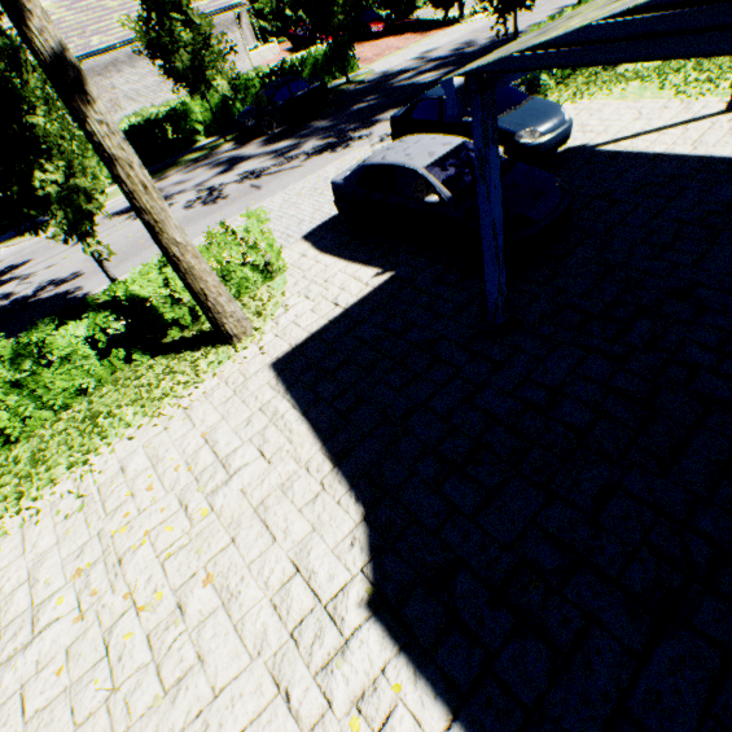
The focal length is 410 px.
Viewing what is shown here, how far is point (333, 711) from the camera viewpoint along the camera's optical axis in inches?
138

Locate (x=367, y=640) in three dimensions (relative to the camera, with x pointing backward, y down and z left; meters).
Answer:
(-3.79, 2.43, -0.01)

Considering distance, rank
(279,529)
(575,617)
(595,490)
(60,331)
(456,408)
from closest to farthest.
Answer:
(575,617), (595,490), (279,529), (456,408), (60,331)

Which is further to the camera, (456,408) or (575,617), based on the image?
(456,408)

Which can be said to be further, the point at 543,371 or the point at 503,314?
the point at 503,314

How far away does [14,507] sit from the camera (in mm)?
6135

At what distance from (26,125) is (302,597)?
9.00 m

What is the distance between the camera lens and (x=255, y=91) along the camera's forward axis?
21.8m

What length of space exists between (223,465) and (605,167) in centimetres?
947

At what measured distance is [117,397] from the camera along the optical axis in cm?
733

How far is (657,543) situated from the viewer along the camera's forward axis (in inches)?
146

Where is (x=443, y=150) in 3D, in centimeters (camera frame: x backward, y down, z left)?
(-738, -393, -142)

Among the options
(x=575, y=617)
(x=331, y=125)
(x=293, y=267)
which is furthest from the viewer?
(x=331, y=125)

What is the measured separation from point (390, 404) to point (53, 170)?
8186 millimetres

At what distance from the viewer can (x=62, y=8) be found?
66.8 feet

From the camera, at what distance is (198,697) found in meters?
3.83

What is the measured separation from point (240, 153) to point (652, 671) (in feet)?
67.1

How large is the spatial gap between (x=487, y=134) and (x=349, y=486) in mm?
4176

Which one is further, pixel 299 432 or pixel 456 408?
pixel 299 432

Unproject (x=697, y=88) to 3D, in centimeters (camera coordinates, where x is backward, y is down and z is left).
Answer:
(-1029, -713, -852)

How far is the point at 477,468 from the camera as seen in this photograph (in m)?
4.65

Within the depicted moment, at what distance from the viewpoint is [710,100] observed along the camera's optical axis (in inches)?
379

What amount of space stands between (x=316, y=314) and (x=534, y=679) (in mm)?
5904
